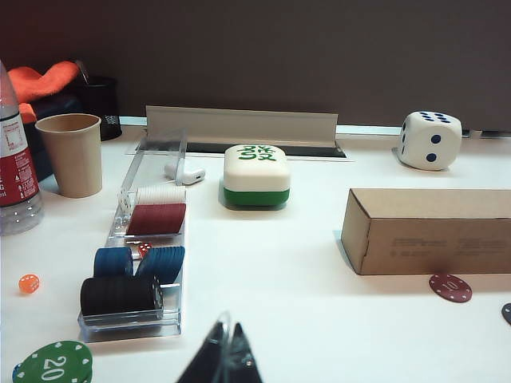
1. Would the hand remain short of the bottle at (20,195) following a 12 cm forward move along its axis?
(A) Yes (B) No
(A) Yes
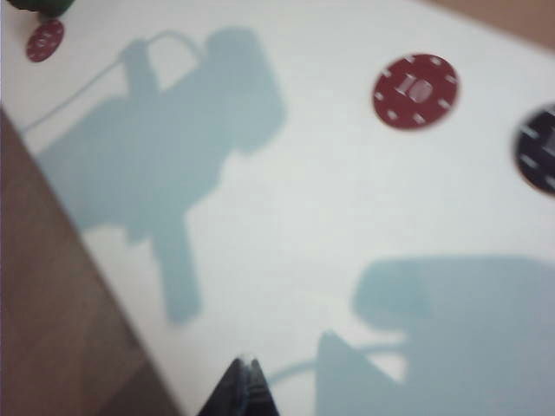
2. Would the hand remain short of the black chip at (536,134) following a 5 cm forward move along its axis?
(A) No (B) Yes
(B) Yes
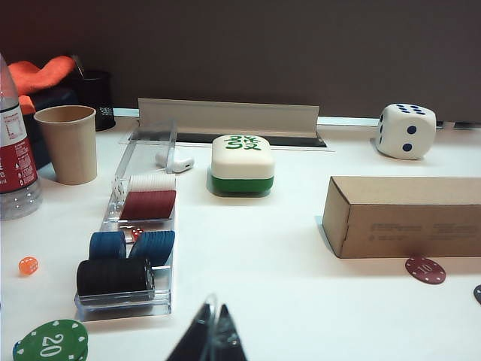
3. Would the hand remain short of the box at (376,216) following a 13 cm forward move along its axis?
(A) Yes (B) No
(A) Yes
